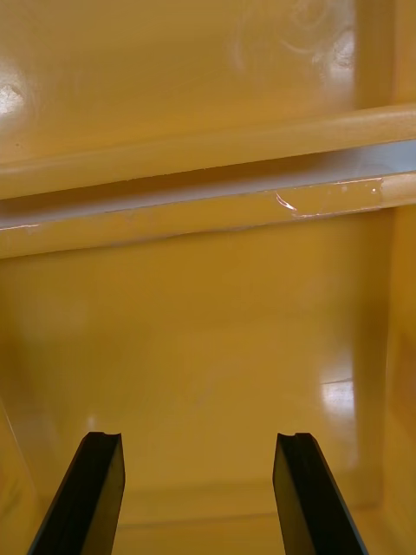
Tell me the distance from the viewpoint to the spot at pixel (x=370, y=103). Give it in mm. Tell me briefly.
Answer: About 201 millimeters.
Tell me the distance from the viewpoint to the yellow bin floor located at (x=209, y=347). Give it in mm. Tell me briefly.
Answer: About 252 millimeters.
Tell me the distance from the viewpoint to the spot at pixel (x=145, y=528). Give it in mm. Tell me briefly.
Answer: About 306 millimeters.
Tell me the distance from the viewpoint to the spot at pixel (x=127, y=136). Give it in mm. Tell me briefly.
Answer: About 207 millimeters.
